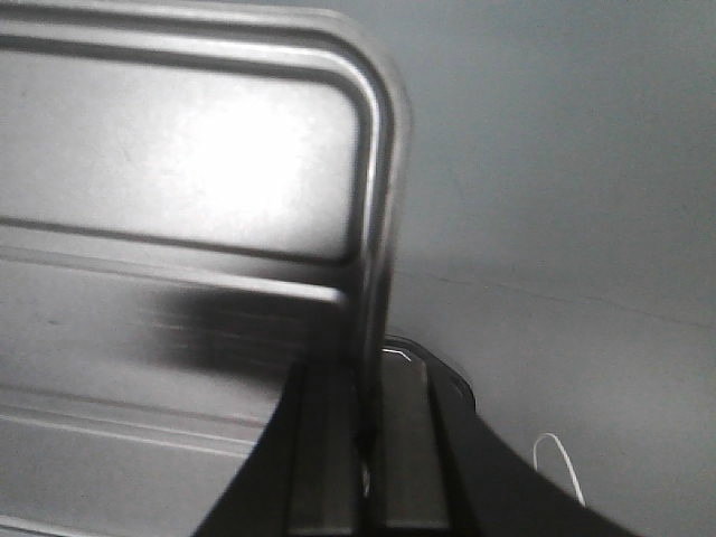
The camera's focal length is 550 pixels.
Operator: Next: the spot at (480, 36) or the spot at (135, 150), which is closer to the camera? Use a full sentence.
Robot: Looking at the spot at (480, 36) and the spot at (135, 150), the camera sits closer to the spot at (135, 150).
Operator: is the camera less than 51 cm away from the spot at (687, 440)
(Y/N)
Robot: N
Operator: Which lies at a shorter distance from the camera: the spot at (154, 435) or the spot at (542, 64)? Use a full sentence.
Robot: Looking at the spot at (154, 435) and the spot at (542, 64), what sits nearer the lens is the spot at (154, 435).
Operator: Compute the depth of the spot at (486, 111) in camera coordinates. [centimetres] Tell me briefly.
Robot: The depth of the spot at (486, 111) is 92.6 cm.
